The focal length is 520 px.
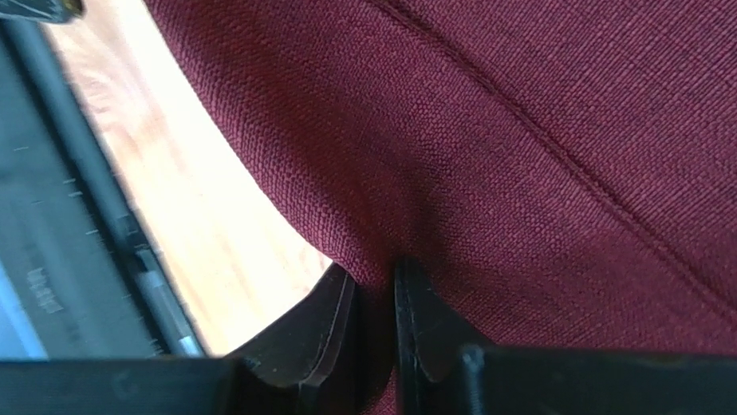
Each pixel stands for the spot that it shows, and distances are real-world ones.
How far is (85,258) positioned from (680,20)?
0.897ft

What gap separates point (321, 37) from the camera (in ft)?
0.439

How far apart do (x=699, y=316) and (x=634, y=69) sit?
0.055 meters

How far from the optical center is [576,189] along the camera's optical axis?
0.117 meters

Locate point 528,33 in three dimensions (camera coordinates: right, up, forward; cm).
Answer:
(3.6, 3.9, 11.4)

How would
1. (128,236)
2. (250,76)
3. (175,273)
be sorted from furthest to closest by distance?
(128,236) > (175,273) > (250,76)

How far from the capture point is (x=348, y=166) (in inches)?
5.21

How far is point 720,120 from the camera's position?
0.328 feet

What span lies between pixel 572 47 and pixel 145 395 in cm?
10.8

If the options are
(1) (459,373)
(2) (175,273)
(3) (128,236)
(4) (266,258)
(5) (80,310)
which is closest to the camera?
(1) (459,373)

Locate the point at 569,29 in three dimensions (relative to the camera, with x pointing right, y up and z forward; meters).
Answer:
(0.043, 0.038, 0.109)

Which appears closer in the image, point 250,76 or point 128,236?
point 250,76

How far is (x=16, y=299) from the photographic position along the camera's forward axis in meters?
0.325

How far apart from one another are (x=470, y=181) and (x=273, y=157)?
1.93 inches

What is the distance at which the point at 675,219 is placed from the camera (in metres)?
0.109

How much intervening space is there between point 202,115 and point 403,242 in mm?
97

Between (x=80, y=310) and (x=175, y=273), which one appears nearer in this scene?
(x=175, y=273)

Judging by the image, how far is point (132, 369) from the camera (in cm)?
3.4

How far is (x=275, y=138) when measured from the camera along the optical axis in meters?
0.123

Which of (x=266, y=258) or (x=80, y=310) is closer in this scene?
(x=266, y=258)

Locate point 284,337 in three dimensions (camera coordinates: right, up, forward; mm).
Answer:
(-14, -21, 85)

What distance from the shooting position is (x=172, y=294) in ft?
0.803

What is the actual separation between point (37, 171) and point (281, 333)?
9.67 inches
